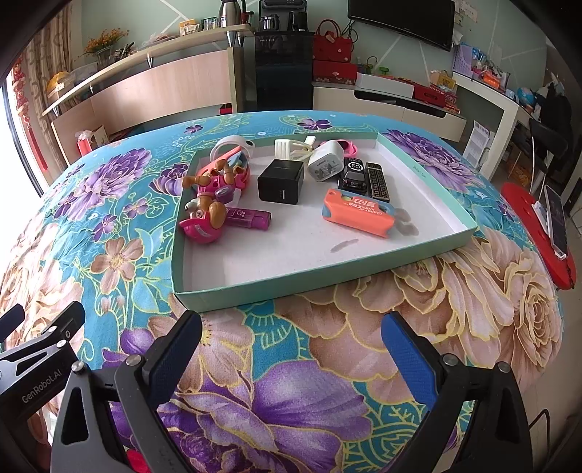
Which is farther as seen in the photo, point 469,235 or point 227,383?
point 469,235

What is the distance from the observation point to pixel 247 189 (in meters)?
0.26

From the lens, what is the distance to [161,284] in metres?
0.17

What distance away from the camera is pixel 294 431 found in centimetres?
10.6

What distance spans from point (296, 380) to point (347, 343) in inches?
1.72

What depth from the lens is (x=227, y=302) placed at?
156mm

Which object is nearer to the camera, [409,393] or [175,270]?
[409,393]

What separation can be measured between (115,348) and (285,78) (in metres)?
1.39

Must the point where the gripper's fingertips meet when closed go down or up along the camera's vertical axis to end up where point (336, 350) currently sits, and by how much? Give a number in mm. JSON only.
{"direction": "down", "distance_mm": 33}

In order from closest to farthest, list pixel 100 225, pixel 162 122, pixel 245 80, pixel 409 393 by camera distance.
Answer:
1. pixel 409 393
2. pixel 100 225
3. pixel 245 80
4. pixel 162 122

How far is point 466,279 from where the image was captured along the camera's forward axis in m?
0.17

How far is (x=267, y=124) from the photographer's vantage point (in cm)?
38.4

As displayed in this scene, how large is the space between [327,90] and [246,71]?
600 mm

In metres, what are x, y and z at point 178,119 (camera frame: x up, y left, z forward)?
(1.029, 0.880, 1.380)

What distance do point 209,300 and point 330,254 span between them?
0.11m

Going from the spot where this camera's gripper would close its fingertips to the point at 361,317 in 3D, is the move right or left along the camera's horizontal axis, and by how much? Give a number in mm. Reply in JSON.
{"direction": "right", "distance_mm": 53}

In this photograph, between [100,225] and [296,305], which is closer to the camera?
[296,305]

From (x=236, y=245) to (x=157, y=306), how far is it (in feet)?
0.30

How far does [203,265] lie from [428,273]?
207mm

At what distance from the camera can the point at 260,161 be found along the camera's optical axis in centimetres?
30.0

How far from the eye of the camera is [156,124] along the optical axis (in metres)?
1.37

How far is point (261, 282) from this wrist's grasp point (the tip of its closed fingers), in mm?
30

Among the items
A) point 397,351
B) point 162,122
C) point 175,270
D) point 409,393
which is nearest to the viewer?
point 397,351

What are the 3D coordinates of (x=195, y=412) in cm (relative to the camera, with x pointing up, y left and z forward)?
(-10.9, 6.4, 11.1)

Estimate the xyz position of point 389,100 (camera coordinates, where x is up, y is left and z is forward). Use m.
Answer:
(1.007, -0.670, 1.147)

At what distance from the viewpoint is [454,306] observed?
0.15 meters

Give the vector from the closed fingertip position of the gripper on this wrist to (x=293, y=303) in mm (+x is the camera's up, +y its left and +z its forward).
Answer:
(-4, -1, 38)
